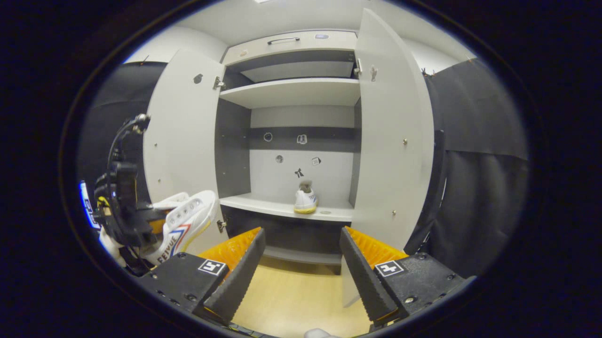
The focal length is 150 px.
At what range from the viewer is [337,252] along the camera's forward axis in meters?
0.48

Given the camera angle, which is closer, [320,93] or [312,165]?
[320,93]

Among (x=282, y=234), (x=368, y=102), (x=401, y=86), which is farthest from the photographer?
(x=282, y=234)

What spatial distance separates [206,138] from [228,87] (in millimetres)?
260

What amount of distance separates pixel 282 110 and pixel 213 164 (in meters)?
0.41

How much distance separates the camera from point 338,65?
0.45 meters

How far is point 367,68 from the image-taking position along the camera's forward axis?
24.4cm

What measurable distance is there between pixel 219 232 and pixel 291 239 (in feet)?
0.98

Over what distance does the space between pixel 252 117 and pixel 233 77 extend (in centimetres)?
26.3

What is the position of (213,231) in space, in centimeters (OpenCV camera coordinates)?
(-31.9, 24.2, 43.4)

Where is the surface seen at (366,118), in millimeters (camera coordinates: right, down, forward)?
(150, -144, 305)

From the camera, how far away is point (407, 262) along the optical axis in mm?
61

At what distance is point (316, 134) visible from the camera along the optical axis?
24.93 inches

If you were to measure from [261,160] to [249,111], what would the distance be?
286 mm

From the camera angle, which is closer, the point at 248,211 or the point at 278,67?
the point at 278,67

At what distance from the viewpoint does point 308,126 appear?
0.63 meters

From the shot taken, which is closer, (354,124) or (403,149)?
(403,149)

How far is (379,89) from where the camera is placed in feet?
0.68

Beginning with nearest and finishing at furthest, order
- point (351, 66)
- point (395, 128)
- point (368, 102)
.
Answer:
1. point (395, 128)
2. point (368, 102)
3. point (351, 66)

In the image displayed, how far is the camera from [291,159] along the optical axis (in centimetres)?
67.5

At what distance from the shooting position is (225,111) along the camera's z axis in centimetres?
48.0

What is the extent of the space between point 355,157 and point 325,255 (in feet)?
1.44

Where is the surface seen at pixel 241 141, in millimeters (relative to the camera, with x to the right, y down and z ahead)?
(-275, -161, 623)
